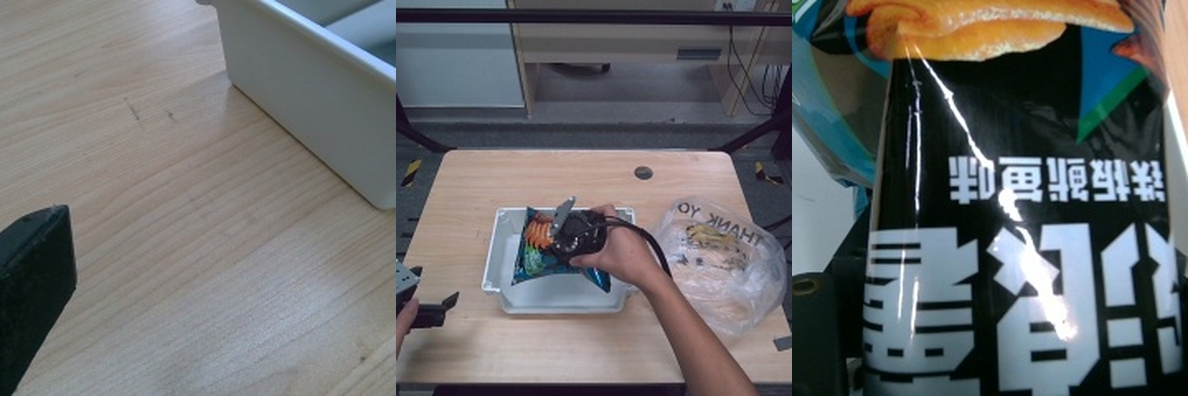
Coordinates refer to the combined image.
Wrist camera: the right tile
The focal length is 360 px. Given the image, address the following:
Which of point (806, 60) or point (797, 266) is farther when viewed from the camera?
point (797, 266)

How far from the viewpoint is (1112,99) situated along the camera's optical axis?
6.5 cm

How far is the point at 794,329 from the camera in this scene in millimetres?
58

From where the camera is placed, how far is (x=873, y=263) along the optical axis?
0.059 meters

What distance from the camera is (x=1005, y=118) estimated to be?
5.9 cm

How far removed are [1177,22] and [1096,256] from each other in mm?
304

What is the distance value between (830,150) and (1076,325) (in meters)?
0.074

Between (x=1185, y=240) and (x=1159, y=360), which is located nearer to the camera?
(x=1159, y=360)

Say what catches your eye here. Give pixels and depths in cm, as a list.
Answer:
- snack bag (1023, 273): 5.9 cm

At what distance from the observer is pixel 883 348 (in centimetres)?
5.7

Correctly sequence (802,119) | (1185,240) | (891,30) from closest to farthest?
(891,30) < (802,119) < (1185,240)

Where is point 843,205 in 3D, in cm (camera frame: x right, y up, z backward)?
(-7.6, -0.4, -18.1)

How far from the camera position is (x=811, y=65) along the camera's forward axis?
0.222 feet

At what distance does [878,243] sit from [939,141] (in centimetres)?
2.0

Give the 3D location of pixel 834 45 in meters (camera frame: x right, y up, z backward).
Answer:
(-0.028, 0.027, -0.061)

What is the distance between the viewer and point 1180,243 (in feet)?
0.542

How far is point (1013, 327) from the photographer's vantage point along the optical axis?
5.8cm

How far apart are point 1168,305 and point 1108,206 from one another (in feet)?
0.069
